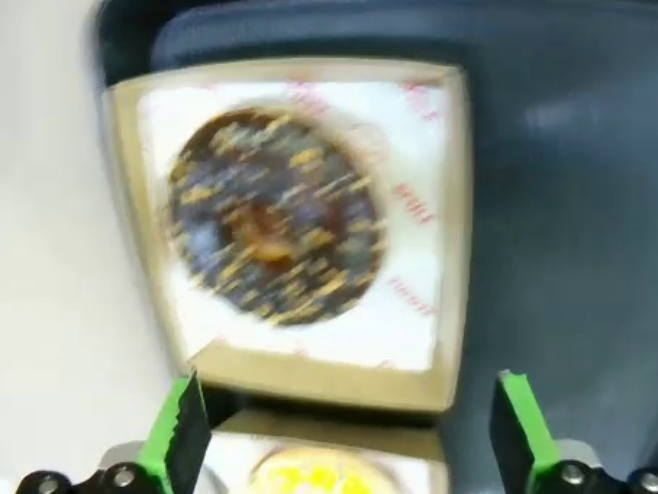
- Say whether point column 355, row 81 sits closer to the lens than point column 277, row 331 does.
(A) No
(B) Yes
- B
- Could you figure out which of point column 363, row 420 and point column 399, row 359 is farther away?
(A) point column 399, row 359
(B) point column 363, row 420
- B
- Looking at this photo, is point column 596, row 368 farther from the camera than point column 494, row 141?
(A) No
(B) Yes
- B
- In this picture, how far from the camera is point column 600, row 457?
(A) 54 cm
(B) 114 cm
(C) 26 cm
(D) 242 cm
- C
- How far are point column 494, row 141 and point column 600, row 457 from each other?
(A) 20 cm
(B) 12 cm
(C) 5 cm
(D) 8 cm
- A
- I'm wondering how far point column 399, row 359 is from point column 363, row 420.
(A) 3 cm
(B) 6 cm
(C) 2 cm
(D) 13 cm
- B
